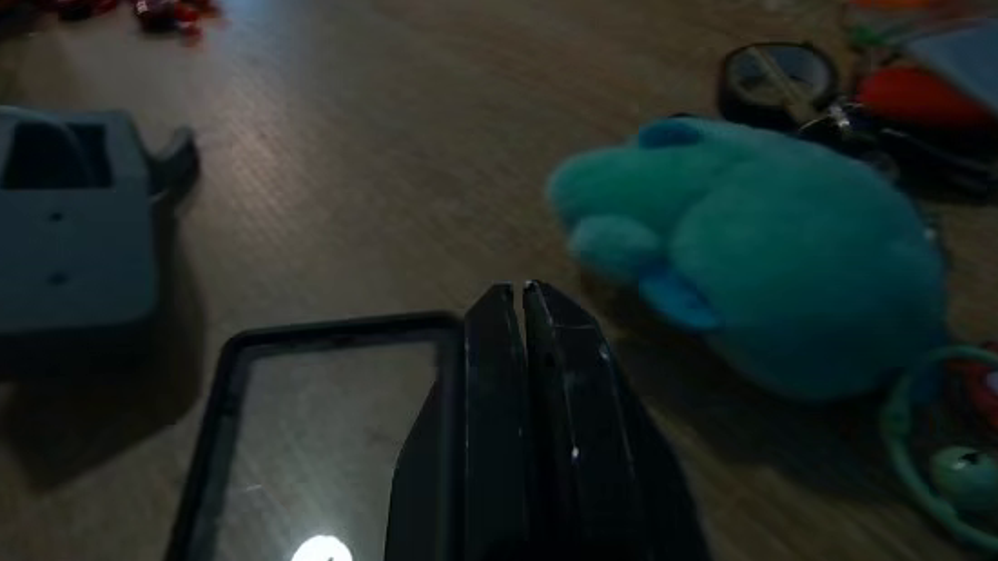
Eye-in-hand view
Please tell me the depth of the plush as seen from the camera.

Roughly 157 mm.

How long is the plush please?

About 87 mm, I think.

